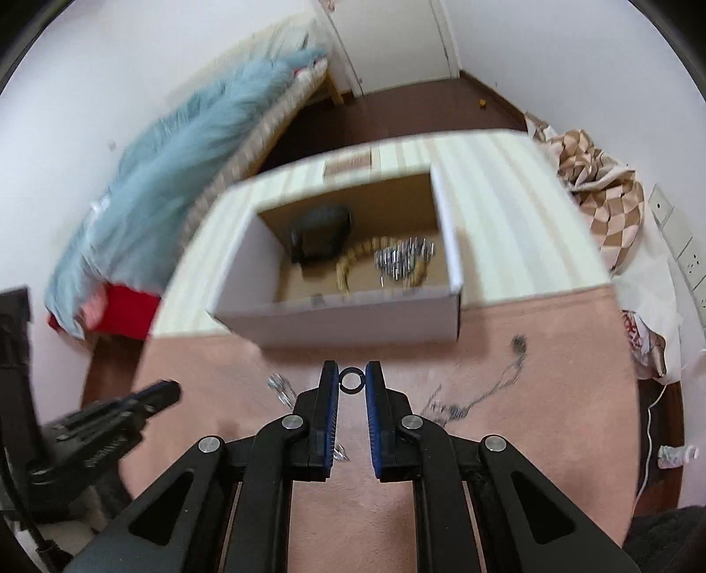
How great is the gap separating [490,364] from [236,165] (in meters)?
0.721

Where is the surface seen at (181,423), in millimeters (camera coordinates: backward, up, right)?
(-232, -135, -184)

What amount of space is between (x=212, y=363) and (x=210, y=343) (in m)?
0.027

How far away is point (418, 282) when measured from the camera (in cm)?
22.3

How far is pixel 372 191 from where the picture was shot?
0.220 metres

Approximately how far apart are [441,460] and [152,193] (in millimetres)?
577

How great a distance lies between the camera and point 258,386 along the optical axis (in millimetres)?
227

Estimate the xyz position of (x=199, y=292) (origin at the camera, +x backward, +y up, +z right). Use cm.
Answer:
(-33.4, 1.1, -20.9)

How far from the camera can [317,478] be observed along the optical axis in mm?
61

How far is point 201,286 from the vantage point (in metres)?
0.338

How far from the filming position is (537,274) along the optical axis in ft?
0.623

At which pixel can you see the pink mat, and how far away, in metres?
(544, 411), 0.139 metres

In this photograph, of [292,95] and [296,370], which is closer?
[296,370]

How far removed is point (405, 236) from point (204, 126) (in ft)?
2.211

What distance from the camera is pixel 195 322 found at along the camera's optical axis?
0.305m

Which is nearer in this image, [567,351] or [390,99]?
[567,351]

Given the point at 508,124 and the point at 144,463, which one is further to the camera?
the point at 508,124

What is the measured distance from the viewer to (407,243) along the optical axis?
0.792ft
